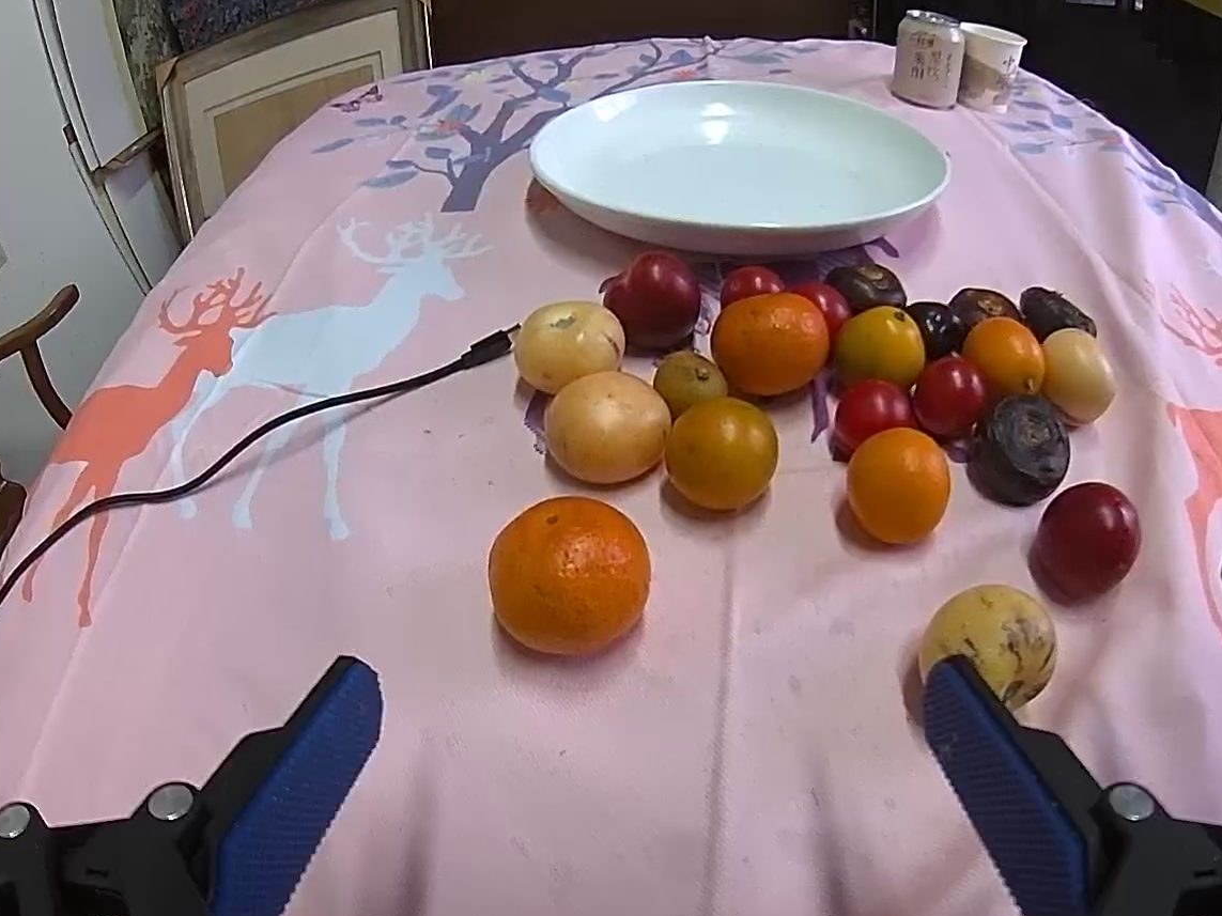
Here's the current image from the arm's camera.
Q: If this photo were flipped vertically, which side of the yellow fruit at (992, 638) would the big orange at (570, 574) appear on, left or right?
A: Left
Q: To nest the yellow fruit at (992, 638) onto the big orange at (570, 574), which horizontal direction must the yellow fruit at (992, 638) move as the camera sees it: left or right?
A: Left
